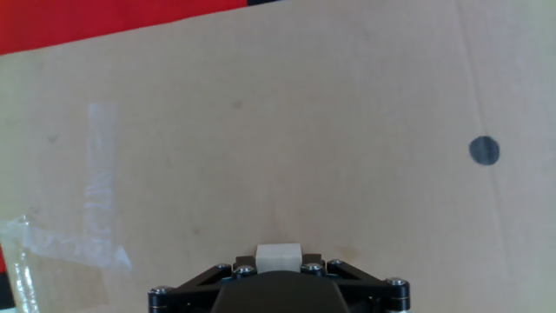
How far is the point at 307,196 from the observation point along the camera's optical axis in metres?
0.280

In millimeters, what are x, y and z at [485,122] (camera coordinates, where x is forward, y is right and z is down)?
(283, 146, -29)

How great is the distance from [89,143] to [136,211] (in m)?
0.057

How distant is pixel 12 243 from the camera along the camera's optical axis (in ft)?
0.903

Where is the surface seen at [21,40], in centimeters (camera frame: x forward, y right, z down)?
(27.2, -18.1, -8.4)

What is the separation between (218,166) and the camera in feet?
0.911

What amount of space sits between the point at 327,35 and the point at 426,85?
7.9 centimetres

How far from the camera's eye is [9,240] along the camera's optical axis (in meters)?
0.275

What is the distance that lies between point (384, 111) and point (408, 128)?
0.021 meters

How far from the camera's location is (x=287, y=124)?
0.279 metres

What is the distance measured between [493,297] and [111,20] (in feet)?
1.105

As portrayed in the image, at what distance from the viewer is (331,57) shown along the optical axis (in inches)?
10.97

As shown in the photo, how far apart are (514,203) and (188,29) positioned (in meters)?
0.264

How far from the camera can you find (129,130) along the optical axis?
27.5 centimetres

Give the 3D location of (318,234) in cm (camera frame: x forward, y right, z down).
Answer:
(28.1, 2.7, 5.2)

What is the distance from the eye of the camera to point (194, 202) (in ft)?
0.911

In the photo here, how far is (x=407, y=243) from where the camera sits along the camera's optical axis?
28.3cm

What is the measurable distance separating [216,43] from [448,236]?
215 mm
